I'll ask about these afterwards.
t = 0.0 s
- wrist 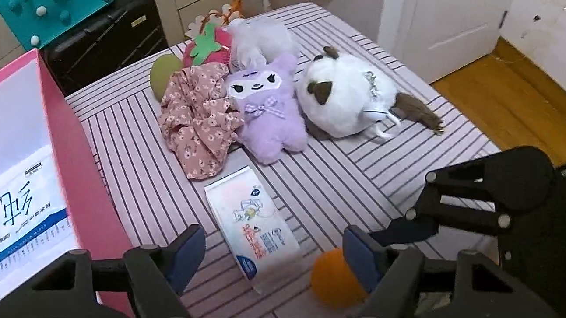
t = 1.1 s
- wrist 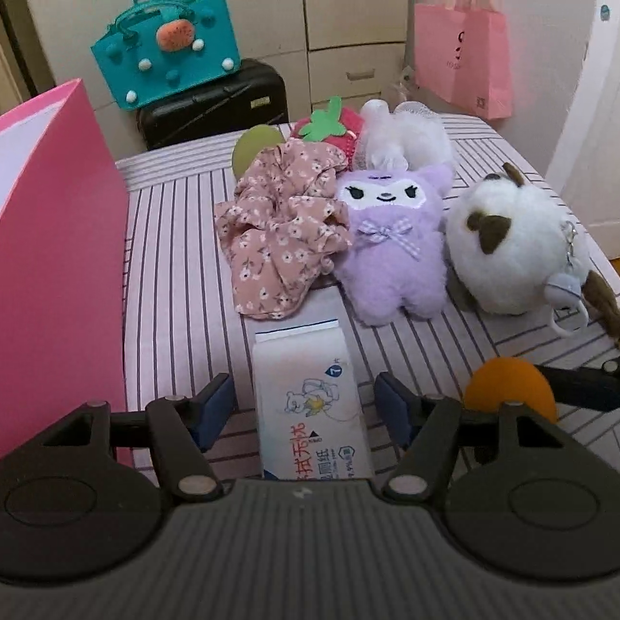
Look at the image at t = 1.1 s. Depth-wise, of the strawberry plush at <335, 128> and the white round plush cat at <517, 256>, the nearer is the white round plush cat.
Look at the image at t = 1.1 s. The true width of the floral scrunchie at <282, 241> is 2.6 inches.
